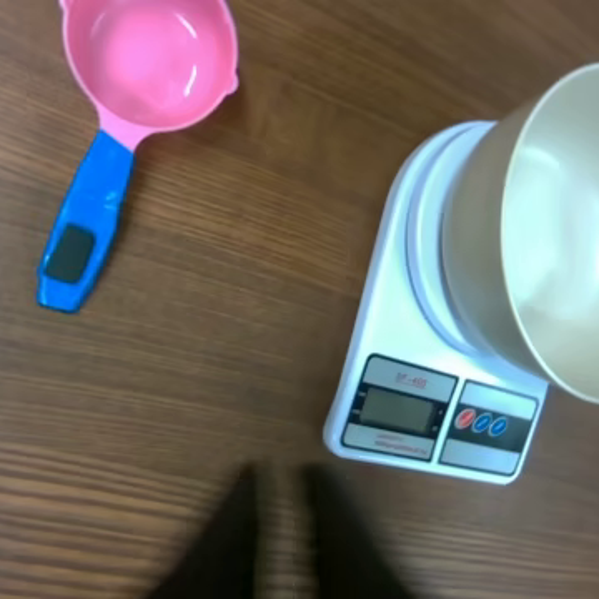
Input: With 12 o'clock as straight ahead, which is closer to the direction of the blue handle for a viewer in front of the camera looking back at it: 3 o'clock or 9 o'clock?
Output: 3 o'clock
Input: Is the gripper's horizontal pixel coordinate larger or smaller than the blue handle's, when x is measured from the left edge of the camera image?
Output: Larger
